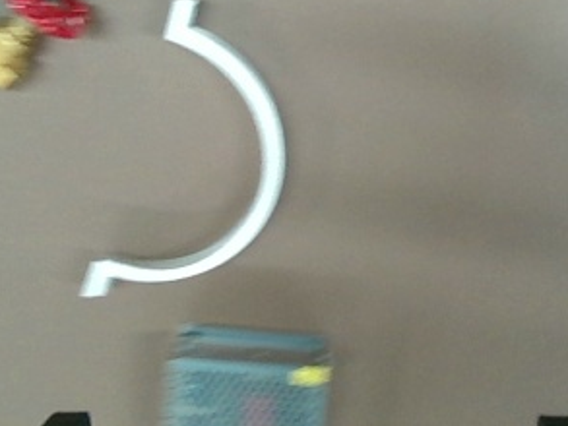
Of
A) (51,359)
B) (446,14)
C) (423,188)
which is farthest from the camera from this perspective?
(51,359)

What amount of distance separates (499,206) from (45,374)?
1.084ft

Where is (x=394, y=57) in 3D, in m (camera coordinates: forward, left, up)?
(0.470, -0.071, 0.100)

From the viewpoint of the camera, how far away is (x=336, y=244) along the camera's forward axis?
20.00 inches

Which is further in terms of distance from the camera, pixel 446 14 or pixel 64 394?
pixel 64 394

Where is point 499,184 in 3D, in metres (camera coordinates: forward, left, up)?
(0.495, -0.145, 0.019)

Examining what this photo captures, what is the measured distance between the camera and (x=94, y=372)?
53.7cm

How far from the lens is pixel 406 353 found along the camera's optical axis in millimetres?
532

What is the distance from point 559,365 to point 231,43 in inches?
12.79

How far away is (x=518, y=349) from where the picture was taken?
532mm

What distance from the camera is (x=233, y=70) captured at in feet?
1.475

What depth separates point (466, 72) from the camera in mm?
472

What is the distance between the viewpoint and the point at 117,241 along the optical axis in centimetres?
50.8

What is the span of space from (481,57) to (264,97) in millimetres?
142

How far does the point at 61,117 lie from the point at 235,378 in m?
0.199

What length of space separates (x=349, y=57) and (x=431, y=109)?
63mm

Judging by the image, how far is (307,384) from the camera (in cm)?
49.6

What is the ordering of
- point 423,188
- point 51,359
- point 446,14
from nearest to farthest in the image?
point 446,14 → point 423,188 → point 51,359

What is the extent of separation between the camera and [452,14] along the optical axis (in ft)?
1.514

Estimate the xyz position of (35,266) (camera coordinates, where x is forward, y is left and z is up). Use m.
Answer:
(0.514, 0.161, -0.034)

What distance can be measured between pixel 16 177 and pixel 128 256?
87 millimetres

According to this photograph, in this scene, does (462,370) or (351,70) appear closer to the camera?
(351,70)

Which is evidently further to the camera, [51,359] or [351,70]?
[51,359]
